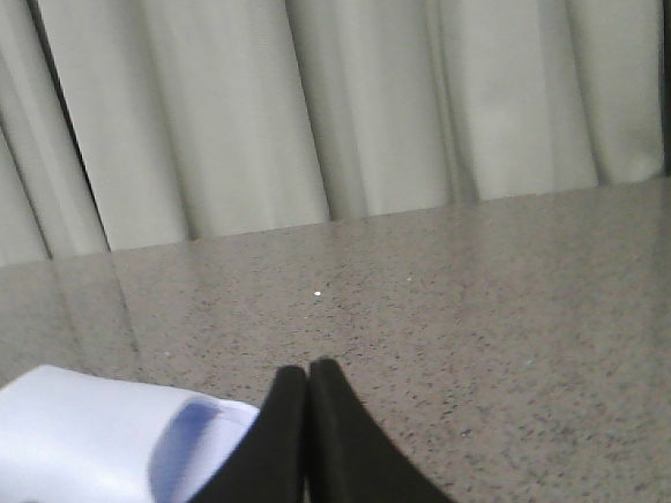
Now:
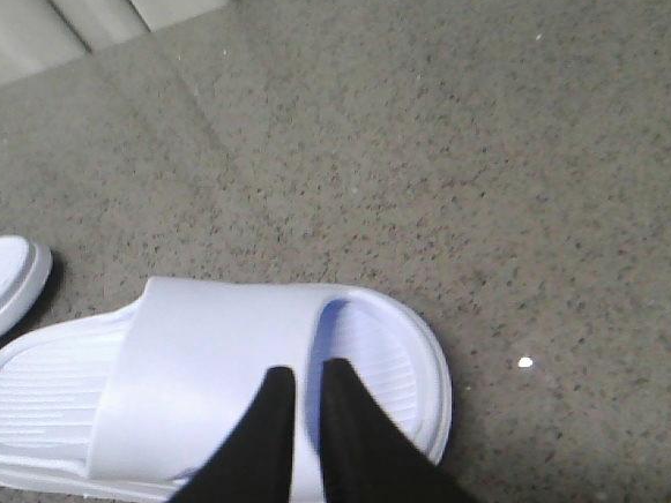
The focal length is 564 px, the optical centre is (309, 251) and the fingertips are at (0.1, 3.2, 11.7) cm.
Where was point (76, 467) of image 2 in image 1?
out of view
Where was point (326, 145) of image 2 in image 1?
[235, 329]
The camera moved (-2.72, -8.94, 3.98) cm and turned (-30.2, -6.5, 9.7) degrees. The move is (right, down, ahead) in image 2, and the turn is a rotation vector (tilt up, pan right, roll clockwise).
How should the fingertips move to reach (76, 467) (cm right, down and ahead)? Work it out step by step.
In image 1: out of view, so can't triangulate
Depth by eye ≈ 23.3 cm
Right of the camera = (x − centre x) × depth ÷ focal length = (76 − 309) × 23.3 ÷ 564 = -9.6 cm
Down from the camera = (y − centre y) × depth ÷ focal length = (467 − 251) × 23.3 ÷ 564 = 8.9 cm
Offset = (right, down, depth) − fingertips = (-9.6, 8.9, 23.3) − (0.1, 3.2, 11.7) = (-9.7, 5.7, 11.6) cm
Between the fingers? no
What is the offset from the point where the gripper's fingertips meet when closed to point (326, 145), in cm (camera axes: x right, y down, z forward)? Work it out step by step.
In image 1: (235, 329)
Lens distortion: small
With the camera's turn undone = (235, 329) rotated by (30.2, 6.5, -9.7) degrees = (286, 28)
Shift in y = 28 − 145 = -117 px
Pixels from centre = 28 − 251 = -223 px
Depth = (focal length × move down − pixels from centre × move ahead) ÷ shift = (564 × (-8.94) − (-223) × 3.98) ÷ (-117) = (-5042.16 − (-887.54)) ÷ (-117) = -4154.62 ÷ (-117) = 35.5 cm
Right of the camera = (x − centre x) × depth ÷ focal length = (326 − 309) × 35.5 ÷ 564 = 1.1 cm
Down from the camera = (y − centre y) × depth ÷ focal length = (145 − 251) × 35.5 ÷ 564 = -6.7 cm
Offset = (right, down, depth) − fingertips = (1.1, -6.7, 35.5) − (0.1, 3.2, 11.7) = (1.0, -9.9, 23.8) cm
Between the fingers? no
